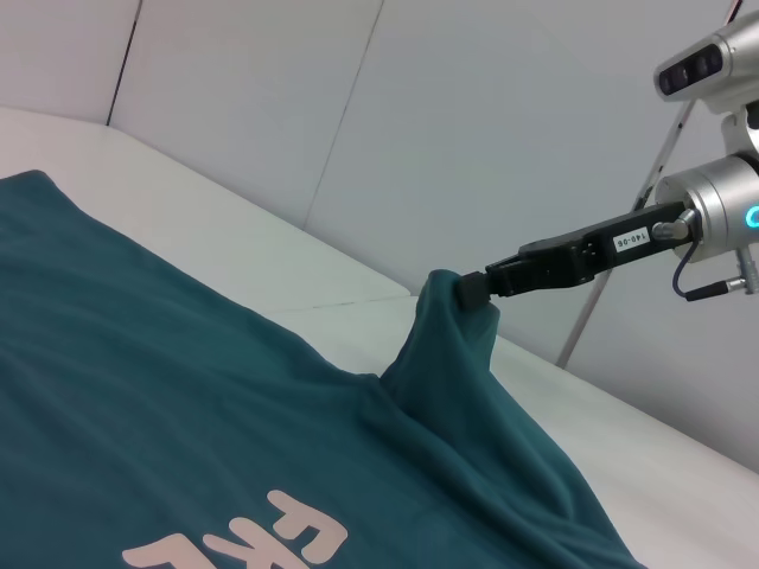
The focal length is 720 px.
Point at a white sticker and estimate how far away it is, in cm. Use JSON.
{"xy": [632, 236], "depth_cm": 44.9}
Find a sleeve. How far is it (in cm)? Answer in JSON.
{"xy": [452, 326], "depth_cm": 47.6}
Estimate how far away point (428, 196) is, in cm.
88.9
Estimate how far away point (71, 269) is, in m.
0.535
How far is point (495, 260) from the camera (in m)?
0.855
